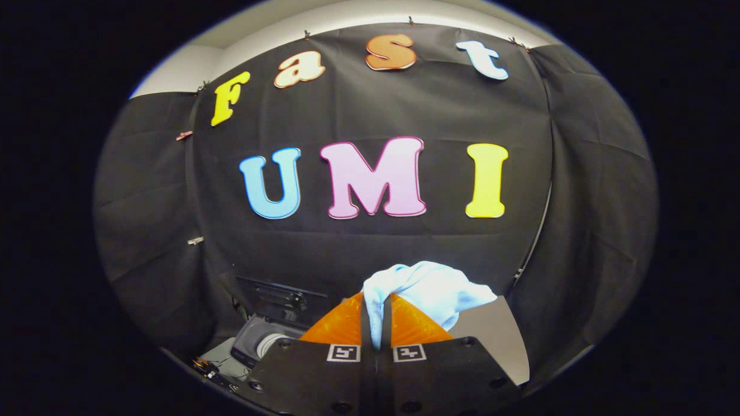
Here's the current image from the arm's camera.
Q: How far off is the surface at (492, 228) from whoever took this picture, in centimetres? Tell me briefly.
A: In this image, the depth of the surface at (492, 228) is roughly 63.3 centimetres.
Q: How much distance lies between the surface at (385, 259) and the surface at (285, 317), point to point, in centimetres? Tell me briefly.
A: Taking depth into account, the surface at (385, 259) and the surface at (285, 317) are 44.9 centimetres apart.
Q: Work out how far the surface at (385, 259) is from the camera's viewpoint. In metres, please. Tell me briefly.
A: Measured from the camera, the surface at (385, 259) is 0.734 metres away.
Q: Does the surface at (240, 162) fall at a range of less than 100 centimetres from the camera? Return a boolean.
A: true
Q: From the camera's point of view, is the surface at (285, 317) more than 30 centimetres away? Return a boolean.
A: true
